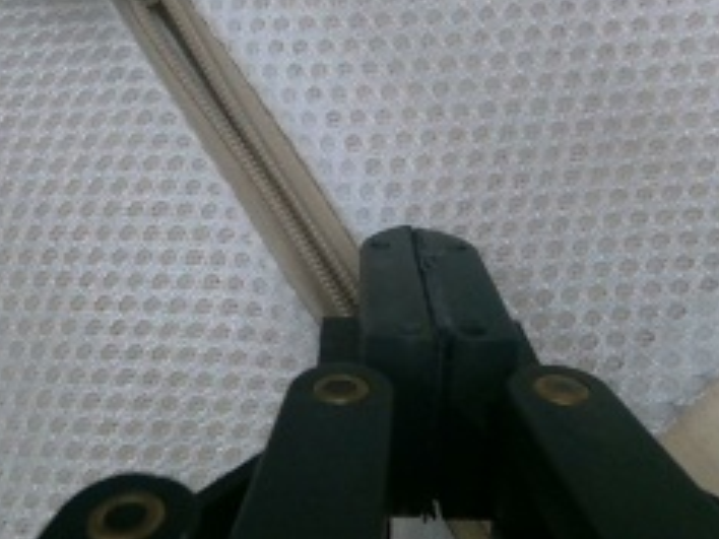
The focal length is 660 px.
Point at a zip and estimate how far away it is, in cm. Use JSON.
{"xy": [309, 239], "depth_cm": 11.6}
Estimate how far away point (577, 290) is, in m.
0.111
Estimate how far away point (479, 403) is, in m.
0.070
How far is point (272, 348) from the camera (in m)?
0.110
